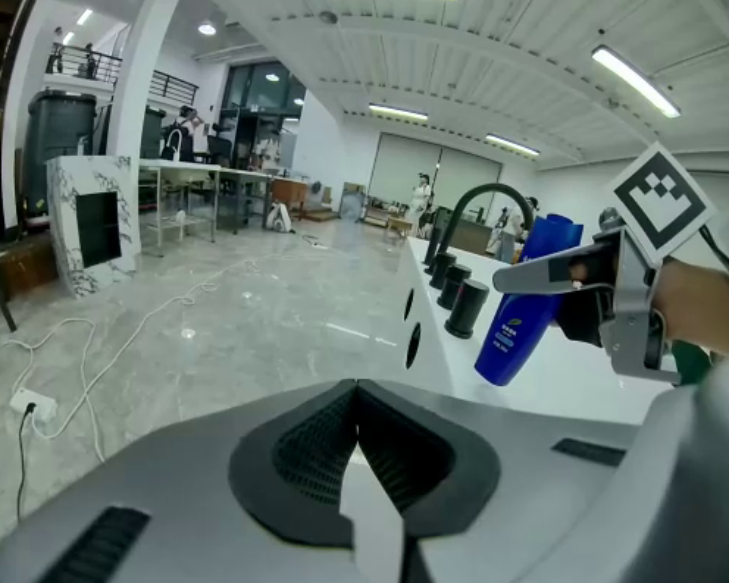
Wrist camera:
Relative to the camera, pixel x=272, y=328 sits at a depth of 3.6 ft.
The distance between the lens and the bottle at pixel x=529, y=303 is 0.6 ft.
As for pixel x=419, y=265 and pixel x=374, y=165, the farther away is pixel x=374, y=165.
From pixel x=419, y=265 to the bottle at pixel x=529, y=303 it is 1.7 ft.
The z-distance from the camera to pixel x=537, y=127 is 9.3 ft.
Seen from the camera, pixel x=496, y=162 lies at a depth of 13.9 ft.
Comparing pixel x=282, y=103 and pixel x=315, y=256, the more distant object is pixel x=282, y=103.
